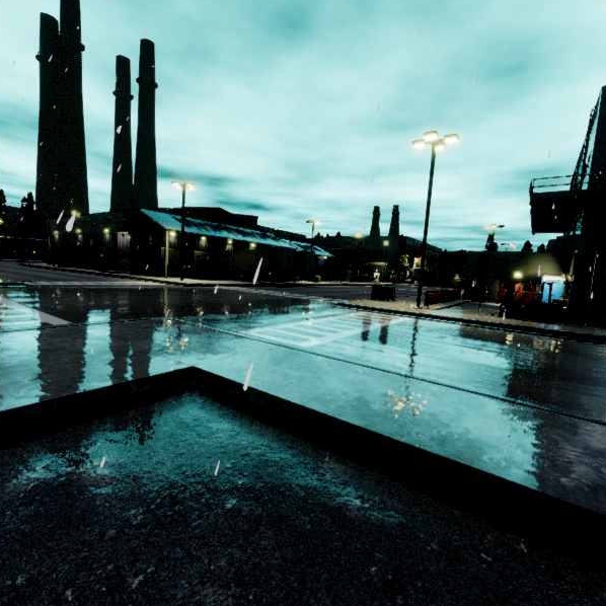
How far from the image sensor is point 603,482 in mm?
3270

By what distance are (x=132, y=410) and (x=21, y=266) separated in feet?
199

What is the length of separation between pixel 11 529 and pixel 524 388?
8.30 metres

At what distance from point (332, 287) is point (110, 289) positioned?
2962 cm

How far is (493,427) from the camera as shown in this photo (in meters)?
4.36

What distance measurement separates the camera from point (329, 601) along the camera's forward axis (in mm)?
2366

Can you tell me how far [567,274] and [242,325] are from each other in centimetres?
3081

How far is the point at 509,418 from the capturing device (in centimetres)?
469

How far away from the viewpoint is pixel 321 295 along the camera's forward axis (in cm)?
2947

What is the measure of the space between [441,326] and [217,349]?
11248mm

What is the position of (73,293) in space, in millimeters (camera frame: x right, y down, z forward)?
(-13242, -541, 18620)

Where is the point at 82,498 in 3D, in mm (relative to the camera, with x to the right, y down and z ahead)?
(-2196, 1946, 3209)

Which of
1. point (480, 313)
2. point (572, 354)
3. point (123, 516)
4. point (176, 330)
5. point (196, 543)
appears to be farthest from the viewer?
point (480, 313)

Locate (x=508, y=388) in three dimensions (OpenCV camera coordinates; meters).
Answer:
(4.30, 1.80, 6.82)

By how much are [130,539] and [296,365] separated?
410cm

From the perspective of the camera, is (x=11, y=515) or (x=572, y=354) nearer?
(x=11, y=515)

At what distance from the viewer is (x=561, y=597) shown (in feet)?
8.28

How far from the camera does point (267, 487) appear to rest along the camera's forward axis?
3.54m

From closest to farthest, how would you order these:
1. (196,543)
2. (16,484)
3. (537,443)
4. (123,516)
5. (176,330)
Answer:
(196,543) → (123,516) → (16,484) → (537,443) → (176,330)

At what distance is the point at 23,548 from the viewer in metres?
2.61

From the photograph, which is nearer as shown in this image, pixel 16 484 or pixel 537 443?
pixel 16 484

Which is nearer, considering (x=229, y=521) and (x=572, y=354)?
(x=229, y=521)

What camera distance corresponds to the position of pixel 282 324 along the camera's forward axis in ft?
41.8
